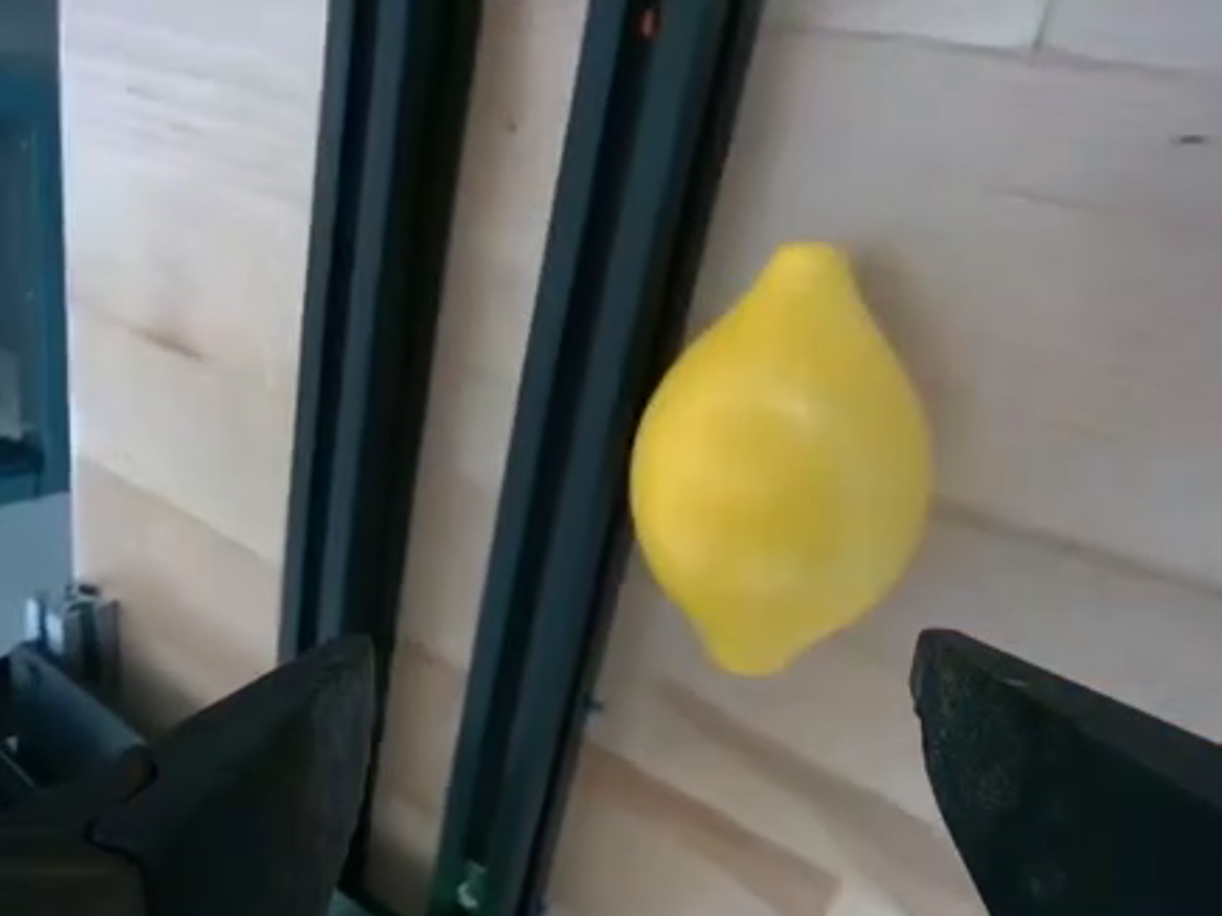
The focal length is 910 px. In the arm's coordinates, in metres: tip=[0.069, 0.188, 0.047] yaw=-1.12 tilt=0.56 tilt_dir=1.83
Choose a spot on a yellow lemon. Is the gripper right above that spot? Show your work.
Yellow lemon: pixel (782, 459)
Where the gripper would land: (722, 592)
Error right in the picture ≈ 0.007 m
Error up in the picture ≈ 0.021 m
Picture right, in the arm's axes = (cos(yaw), sin(yaw)) = (cos(-1.12), sin(-1.12)) = (0.436, -0.900)
Picture up, in the arm's axes = (-sin(yaw), cos(yaw)) = (0.900, 0.436)
Move = error right · picture right + error up · picture up = 0.007 · (0.436, -0.900) + 0.021 · (0.900, 0.436) = (0.022, 0.003) m
New position = tip + move = (0.069, 0.188) + (0.022, 0.003) = (0.091, 0.191) m
Length of the move = √(0.022² + 0.003²) = 0.022 m
Lined up (within 0.02 m)? 0.022 ≥ 0.02, so no
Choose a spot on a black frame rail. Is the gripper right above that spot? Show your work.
Black frame rail: pixel (585, 422)
Where the gripper would land: (722, 592)
Error right in the picture ≈ -0.034 m
Error up in the picture ≈ 0.021 m
Picture right, in the arm's axes = (cos(yaw), sin(yaw)) = (cos(-1.12), sin(-1.12)) = (0.436, -0.900)
Picture up, in the arm's axes = (-sin(yaw), cos(yaw)) = (0.900, 0.436)
Move = error right · picture right + error up · picture up = -0.034 · (0.436, -0.900) + 0.021 · (0.900, 0.436) = (0.004, 0.040) m
New position = tip + move = (0.069, 0.188) + (0.004, 0.040) = (0.073, 0.228) m
Length of the move = √(0.004² + 0.040²) = 0.040 m
Lined up (within 0.02 m)? 0.040 ≥ 0.02, so no
